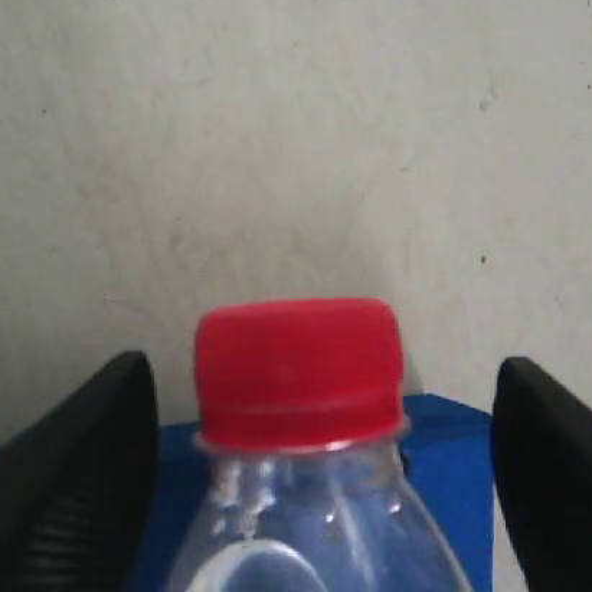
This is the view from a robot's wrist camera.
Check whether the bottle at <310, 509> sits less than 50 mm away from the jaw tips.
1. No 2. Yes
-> 2
